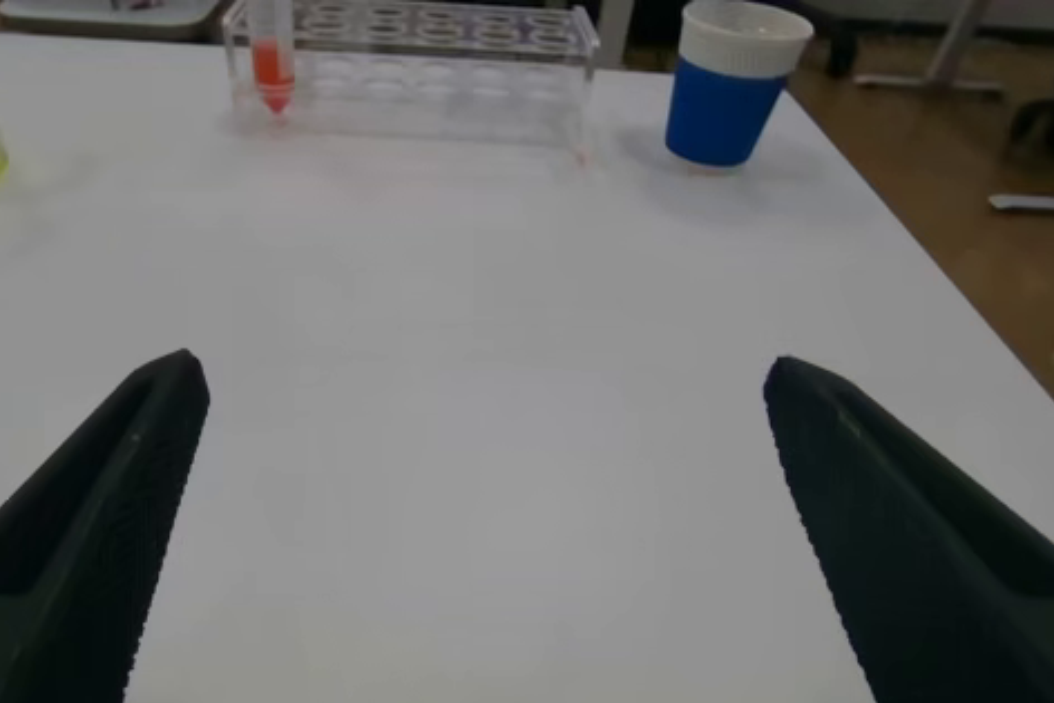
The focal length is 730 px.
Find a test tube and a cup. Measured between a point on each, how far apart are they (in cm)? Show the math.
Test tube: pixel (275, 63), depth ~ 47.2 cm
Cup: pixel (742, 36), depth ~ 42.6 cm
Gap across the image ~ 28.6 cm
Depth gap = 47.2 - 42.6 = 4.6 cm
Straight-line distance = sqrt(gap across the image**2 + depth gap**2) = sqrt(28.6**2 + 4.6**2) = 29.0 cm
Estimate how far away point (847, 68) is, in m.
2.691
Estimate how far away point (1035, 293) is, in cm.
172.9
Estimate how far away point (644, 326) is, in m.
0.369
